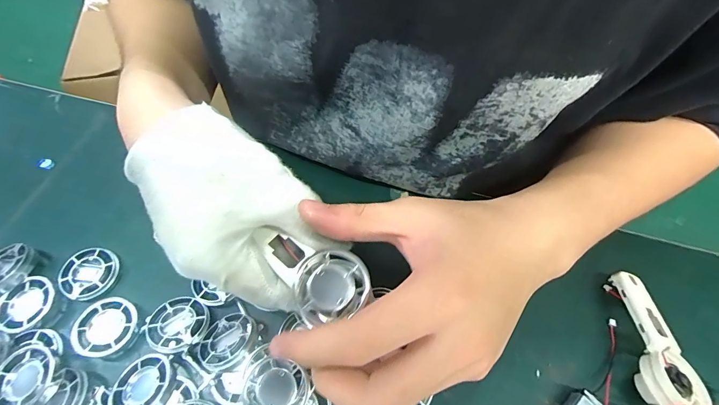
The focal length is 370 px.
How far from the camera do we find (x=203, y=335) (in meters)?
0.245

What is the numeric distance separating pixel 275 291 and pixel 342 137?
0.133 m

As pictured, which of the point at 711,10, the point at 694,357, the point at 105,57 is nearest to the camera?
the point at 711,10

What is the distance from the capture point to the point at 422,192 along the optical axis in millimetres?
305

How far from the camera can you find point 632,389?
0.795 feet

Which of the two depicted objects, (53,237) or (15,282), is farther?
(53,237)

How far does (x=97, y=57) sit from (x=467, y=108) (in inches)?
42.20

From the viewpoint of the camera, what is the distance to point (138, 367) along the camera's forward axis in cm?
23.6

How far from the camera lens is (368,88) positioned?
0.785 feet

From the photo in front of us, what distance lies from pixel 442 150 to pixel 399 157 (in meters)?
0.032

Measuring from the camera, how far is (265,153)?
0.634ft

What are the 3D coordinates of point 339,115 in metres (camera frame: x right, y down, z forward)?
(-0.015, -0.063, 0.268)

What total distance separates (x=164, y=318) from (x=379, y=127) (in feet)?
0.647

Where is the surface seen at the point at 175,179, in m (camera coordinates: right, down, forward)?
(-0.094, -0.012, 0.188)

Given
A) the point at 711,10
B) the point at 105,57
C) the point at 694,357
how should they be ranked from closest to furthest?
the point at 711,10 → the point at 694,357 → the point at 105,57

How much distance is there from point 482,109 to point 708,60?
0.121 metres

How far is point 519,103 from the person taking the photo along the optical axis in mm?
213

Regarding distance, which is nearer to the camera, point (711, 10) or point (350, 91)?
point (711, 10)

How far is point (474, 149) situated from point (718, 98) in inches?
5.78

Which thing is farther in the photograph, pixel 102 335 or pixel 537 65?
pixel 102 335

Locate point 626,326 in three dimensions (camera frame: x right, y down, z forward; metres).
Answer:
(0.190, 0.088, 0.260)

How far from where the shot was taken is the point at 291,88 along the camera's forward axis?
25.2 cm

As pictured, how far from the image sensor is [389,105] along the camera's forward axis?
239 millimetres
